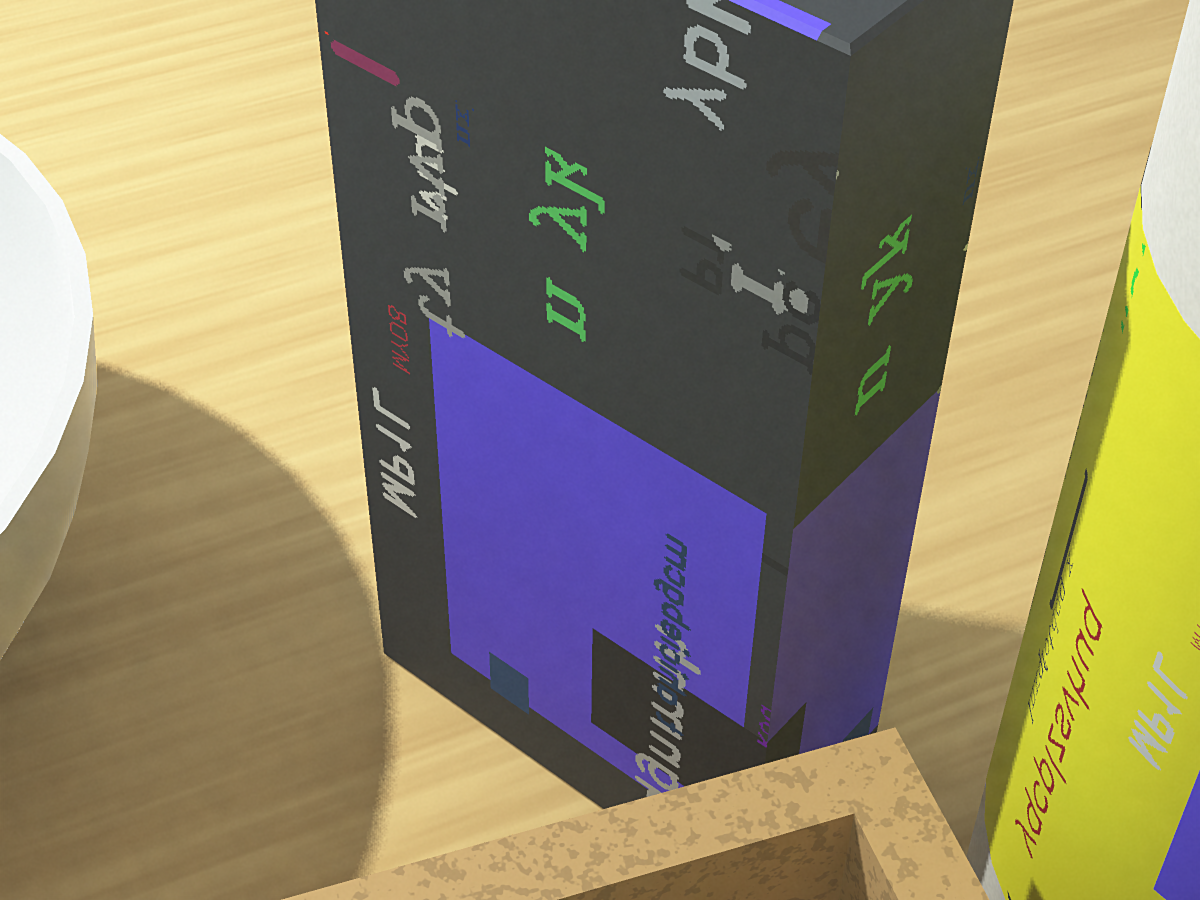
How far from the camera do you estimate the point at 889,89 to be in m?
0.223

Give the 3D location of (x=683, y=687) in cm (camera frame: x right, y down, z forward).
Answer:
(1.3, 3.7, 30.6)

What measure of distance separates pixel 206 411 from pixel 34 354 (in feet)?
0.184

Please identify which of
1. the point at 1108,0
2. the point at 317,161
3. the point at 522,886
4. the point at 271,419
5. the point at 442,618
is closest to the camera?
the point at 522,886

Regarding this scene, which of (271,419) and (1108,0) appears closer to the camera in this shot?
(271,419)

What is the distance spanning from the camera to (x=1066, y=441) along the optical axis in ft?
1.356

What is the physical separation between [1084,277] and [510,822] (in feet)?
0.636

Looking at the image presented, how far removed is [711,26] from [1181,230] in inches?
2.22

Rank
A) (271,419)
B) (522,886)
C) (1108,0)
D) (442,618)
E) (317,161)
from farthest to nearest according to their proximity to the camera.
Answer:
(1108,0) → (317,161) → (271,419) → (442,618) → (522,886)

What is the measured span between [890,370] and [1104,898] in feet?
0.247

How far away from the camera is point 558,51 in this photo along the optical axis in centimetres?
24.2

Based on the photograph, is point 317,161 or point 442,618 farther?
point 317,161

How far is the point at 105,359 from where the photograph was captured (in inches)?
16.82

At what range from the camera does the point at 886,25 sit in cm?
21.5

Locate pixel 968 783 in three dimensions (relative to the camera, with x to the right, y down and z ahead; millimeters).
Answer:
(66, 59, 353)

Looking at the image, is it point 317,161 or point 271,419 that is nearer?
point 271,419

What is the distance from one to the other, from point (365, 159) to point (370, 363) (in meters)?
0.042

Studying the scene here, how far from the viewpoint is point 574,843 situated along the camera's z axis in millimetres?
255

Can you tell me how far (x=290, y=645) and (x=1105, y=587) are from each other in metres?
0.181

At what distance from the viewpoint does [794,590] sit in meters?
0.277

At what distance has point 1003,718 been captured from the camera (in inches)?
11.50

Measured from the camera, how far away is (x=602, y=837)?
256 millimetres

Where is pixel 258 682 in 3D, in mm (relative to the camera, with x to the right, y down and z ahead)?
(-63, 43, 367)
